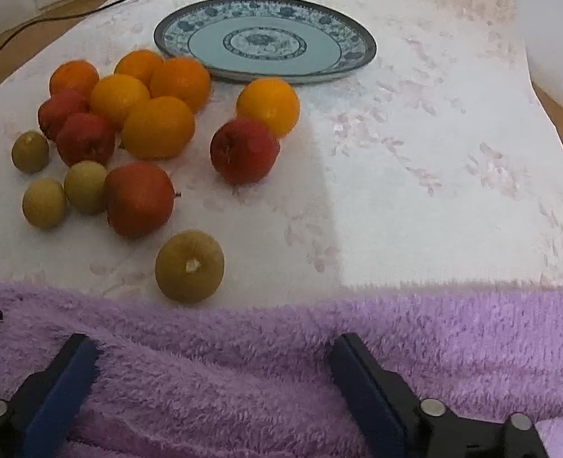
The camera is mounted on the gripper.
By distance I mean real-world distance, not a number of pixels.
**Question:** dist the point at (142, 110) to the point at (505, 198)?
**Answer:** approximately 0.220 m

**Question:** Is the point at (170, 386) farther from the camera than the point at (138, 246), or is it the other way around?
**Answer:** the point at (138, 246)

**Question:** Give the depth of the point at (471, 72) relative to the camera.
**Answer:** approximately 0.292 m

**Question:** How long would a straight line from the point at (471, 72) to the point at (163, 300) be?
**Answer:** approximately 0.352 m

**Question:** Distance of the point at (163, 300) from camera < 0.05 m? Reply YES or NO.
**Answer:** NO

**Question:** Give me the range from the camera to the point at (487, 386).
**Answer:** approximately 0.110 m

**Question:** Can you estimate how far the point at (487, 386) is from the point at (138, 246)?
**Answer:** approximately 0.161 m

